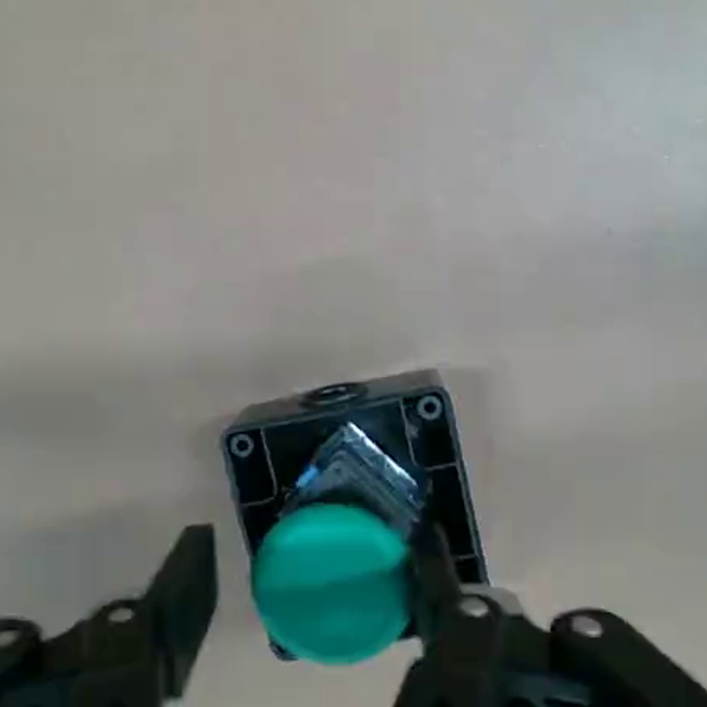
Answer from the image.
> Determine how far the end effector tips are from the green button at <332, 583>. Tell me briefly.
From the fingertips, the distance to the green button at <332, 583> comes to 1.7 cm.
